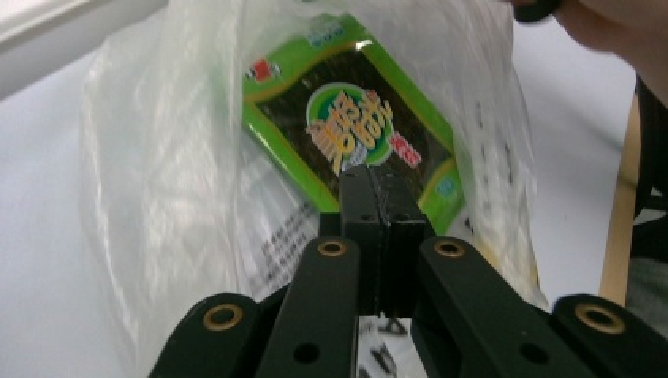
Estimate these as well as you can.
- Let me know how far beyond the spot at pixel (423, 343) the spot at pixel (406, 160) sits along the viewing direction. (in mm) No need to be exact. Just the number.
= 114
- Is the spot at pixel (428, 280) set back farther from the camera than the spot at pixel (482, 162)? Yes or no?
= No
- From the camera, how far is the spot at pixel (303, 275) in mm? No need to be exact. Just the number.
= 64
- Say the depth of the spot at pixel (49, 173). (in mm) No need to be exact. Just the number.
= 144
- How far is it from the spot at pixel (406, 160) over to the spot at pixel (303, 288) in mm? No need to be exact. Just the number.
= 137
- In this picture, how far from the camera is the spot at pixel (303, 288) in mm? No need to be exact. Just the number.
= 61
- Report the point-to-point distance between the spot at pixel (423, 343) and the spot at pixel (303, 275). (in mm) No need to be exact. Just the number.
= 31
